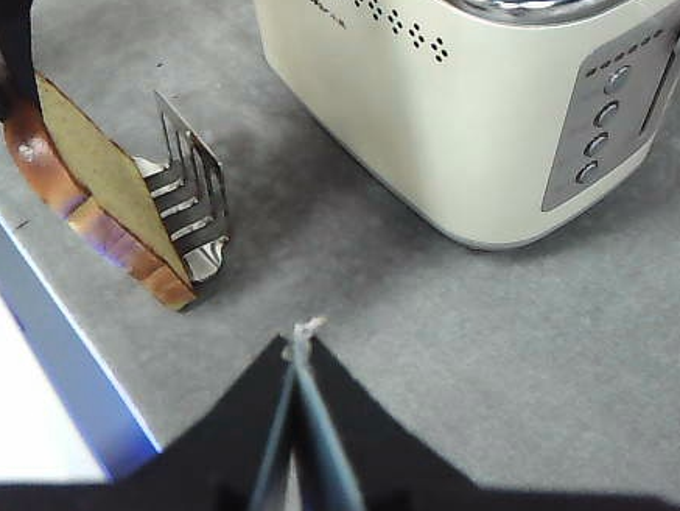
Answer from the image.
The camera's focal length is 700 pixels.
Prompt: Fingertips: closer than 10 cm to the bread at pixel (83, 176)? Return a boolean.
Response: false

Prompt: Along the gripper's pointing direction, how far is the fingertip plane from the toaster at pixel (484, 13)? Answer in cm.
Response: approximately 16.0 cm

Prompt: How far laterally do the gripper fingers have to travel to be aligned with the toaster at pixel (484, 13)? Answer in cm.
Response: right: 6.8 cm

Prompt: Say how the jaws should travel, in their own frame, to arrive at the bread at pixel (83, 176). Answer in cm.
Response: left: 9.7 cm; down: 2.4 cm; forward: 18.0 cm

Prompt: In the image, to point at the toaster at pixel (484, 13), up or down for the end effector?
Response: up

